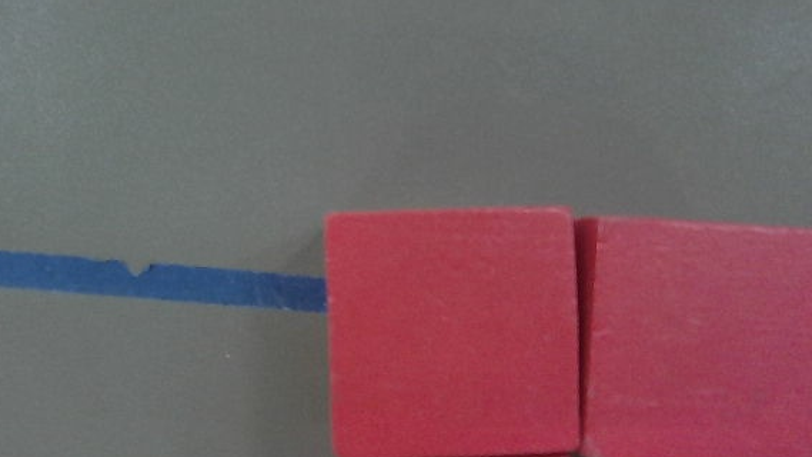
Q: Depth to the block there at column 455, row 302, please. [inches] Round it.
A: 5 in from the camera.
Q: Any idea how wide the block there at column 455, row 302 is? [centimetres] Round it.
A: About 5 cm, judging by the image.
